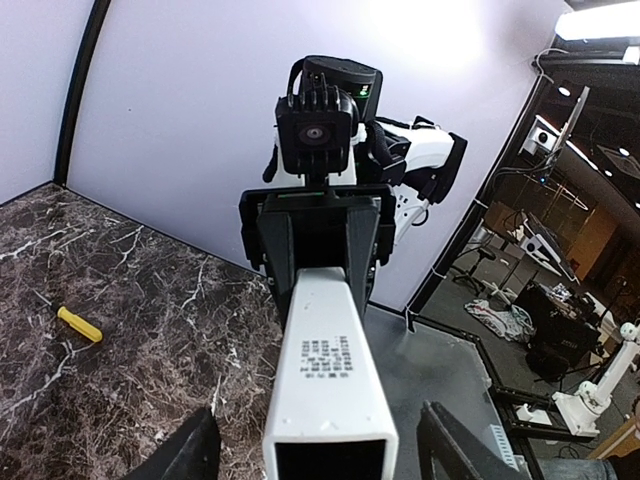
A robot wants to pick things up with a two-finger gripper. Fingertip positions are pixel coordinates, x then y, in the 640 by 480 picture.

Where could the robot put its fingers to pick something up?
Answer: [[65, 337], [92, 317]]

